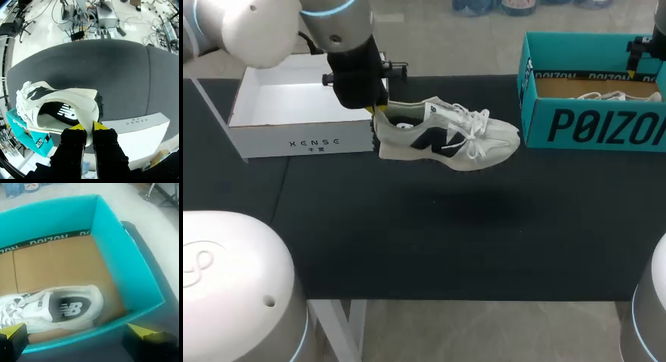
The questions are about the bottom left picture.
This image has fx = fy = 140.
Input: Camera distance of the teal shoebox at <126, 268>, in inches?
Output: about 11.5 in
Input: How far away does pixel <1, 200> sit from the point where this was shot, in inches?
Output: about 61.7 in
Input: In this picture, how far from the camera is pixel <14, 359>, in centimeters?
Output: about 6.9 cm
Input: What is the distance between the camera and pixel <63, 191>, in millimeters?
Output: about 1764 mm
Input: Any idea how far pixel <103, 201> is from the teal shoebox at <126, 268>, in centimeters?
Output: about 16.8 cm
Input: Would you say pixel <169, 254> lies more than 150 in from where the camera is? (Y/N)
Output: N
